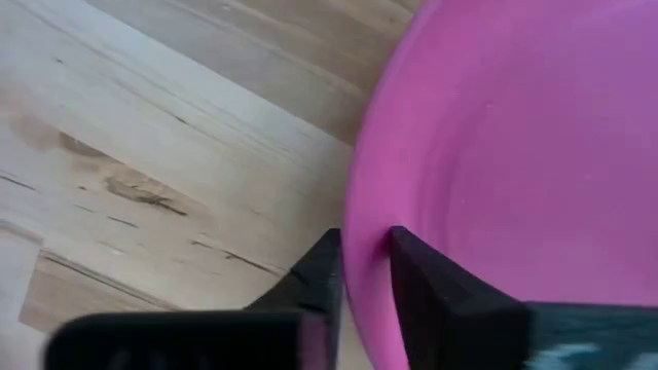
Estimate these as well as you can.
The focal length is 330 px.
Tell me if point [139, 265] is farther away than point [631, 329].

yes

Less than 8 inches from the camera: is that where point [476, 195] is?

yes

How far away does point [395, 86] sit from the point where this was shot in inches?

3.5 inches

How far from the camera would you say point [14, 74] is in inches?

4.5 inches

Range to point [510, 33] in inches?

3.7 inches

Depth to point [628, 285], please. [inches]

4.6 inches

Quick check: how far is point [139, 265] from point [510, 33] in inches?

6.0 inches

